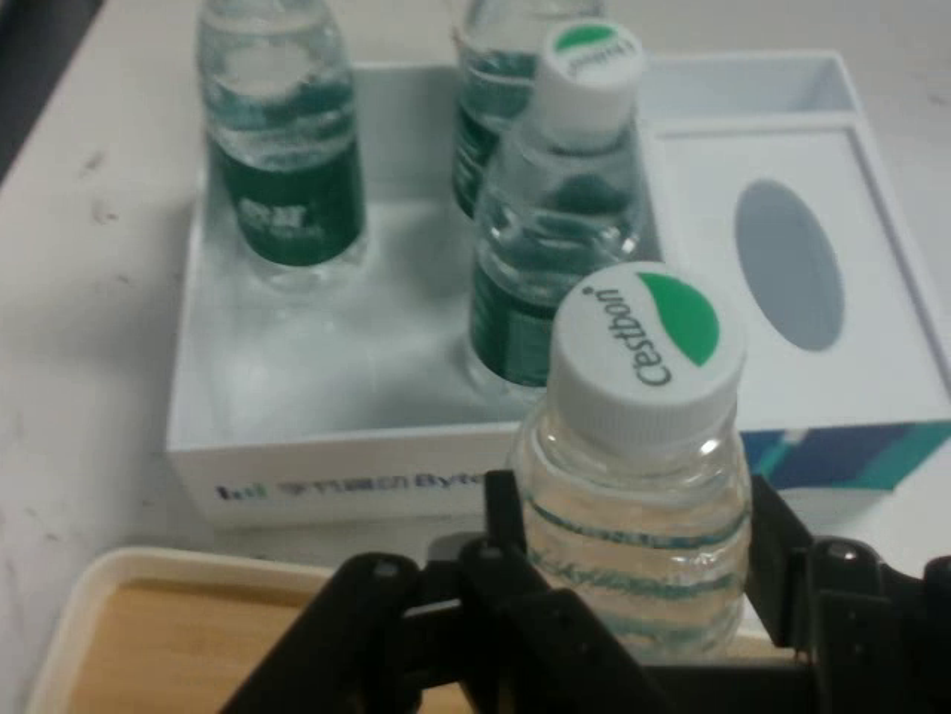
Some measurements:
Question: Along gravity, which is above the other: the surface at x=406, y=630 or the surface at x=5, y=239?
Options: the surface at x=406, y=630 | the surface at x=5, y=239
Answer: the surface at x=406, y=630

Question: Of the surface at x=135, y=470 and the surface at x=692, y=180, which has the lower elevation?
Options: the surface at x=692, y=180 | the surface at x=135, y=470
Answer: the surface at x=135, y=470

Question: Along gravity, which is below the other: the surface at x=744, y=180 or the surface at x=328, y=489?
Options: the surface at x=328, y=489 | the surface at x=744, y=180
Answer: the surface at x=328, y=489

